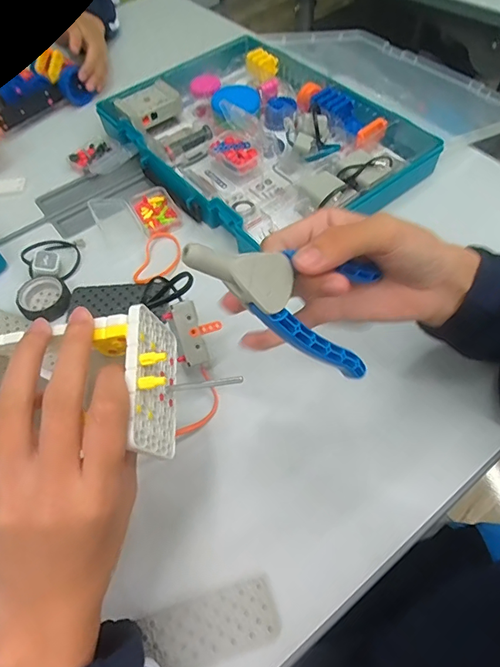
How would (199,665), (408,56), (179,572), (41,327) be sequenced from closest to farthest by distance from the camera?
(41,327), (199,665), (179,572), (408,56)

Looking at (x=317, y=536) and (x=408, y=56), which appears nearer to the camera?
(x=317, y=536)

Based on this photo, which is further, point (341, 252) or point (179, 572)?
point (179, 572)

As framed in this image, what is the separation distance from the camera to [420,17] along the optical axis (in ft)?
2.954

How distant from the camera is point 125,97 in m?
0.579

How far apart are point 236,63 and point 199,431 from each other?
1.682ft

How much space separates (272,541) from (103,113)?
534mm

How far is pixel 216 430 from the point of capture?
0.375 metres

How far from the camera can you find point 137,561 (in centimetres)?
32.1

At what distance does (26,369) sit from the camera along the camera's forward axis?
21.0 centimetres

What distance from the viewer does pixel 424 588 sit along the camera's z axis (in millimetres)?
368

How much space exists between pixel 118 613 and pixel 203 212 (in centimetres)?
37.1

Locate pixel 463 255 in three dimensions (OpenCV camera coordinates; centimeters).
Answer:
(13.5, -5.0, 27.9)

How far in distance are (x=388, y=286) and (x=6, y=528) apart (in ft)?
0.785

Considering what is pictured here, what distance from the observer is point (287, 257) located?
23.1 cm

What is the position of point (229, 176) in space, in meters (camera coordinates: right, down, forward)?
(-0.024, -0.188, 0.528)

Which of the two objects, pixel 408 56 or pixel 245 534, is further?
pixel 408 56

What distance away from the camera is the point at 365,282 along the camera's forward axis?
273mm

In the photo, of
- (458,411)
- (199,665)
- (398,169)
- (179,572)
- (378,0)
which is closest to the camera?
(199,665)

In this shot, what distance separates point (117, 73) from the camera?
0.848 m

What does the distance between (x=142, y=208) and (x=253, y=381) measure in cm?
25.3

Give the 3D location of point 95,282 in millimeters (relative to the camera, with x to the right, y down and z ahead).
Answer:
(-161, -53, 460)

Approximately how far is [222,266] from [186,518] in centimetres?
21.6
